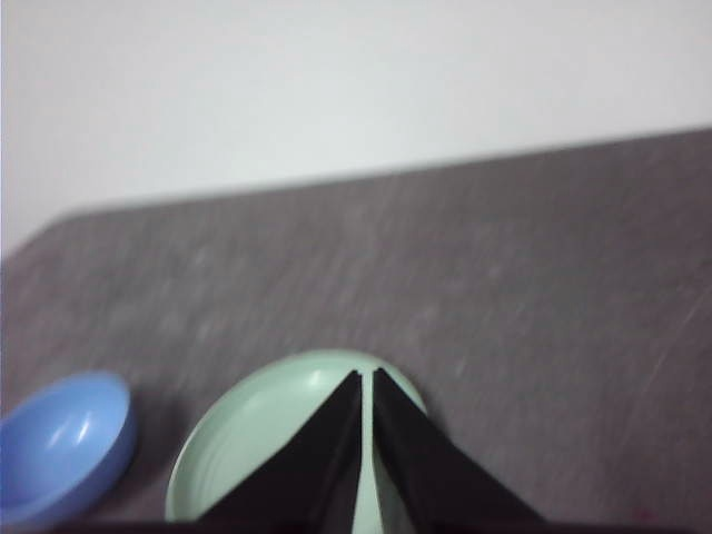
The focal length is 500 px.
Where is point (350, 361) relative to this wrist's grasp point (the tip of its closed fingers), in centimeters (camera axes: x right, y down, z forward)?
(-1.3, 5.5, 31.8)

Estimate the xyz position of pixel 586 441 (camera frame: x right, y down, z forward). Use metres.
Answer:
(0.157, 0.124, 0.356)

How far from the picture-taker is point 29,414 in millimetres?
453

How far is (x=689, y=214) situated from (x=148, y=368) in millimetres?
593

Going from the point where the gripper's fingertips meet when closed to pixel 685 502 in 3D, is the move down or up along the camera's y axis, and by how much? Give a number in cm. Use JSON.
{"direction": "down", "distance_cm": 11.6}

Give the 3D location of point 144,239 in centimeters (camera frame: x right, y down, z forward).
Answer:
(-35.1, -4.1, 80.1)

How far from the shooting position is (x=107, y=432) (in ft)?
1.501

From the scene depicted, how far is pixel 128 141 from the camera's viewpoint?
2.826 ft

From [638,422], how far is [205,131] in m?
0.725

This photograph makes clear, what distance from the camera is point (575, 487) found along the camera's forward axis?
13.07 inches

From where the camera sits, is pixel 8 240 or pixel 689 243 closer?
pixel 689 243

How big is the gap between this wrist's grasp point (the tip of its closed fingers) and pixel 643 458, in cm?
29.9

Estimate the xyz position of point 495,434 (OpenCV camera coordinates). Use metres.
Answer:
(0.098, 0.127, 0.378)

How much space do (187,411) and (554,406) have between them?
32.6 centimetres

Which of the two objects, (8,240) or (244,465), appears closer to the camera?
(244,465)

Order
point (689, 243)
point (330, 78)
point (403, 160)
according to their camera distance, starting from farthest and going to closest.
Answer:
point (403, 160)
point (330, 78)
point (689, 243)

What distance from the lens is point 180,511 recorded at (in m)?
0.368

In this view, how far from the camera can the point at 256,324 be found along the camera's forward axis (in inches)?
21.85

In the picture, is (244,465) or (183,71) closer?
(244,465)

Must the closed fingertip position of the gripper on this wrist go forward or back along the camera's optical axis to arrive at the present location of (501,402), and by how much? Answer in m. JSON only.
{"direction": "forward", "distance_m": 0.275}

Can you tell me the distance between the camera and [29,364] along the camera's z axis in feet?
1.967

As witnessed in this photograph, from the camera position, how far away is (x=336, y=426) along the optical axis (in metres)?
0.092

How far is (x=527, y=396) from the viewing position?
0.397 metres

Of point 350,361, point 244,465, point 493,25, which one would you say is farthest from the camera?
point 493,25

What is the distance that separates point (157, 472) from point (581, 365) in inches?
14.28

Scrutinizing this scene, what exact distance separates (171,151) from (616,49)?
68.5 cm
